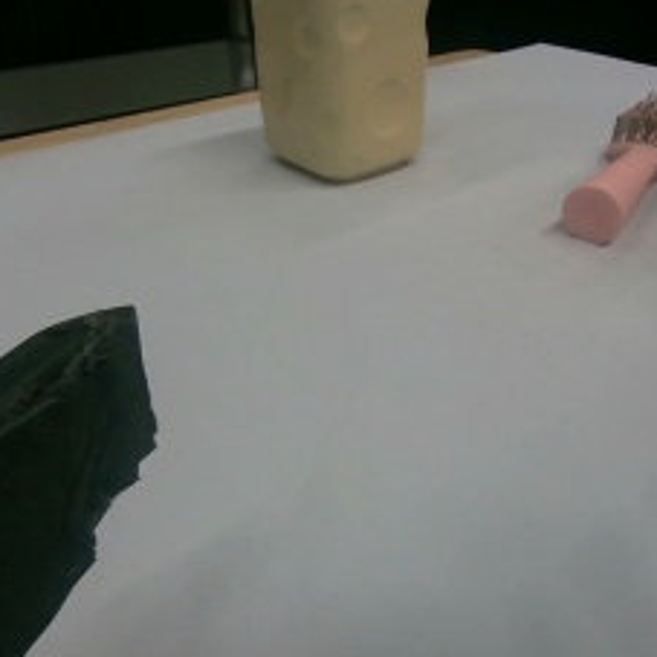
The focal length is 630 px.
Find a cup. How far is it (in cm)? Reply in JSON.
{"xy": [340, 13], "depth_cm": 31.9}
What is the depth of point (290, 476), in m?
0.19
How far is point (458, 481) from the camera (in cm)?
19.1
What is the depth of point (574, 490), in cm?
18.9
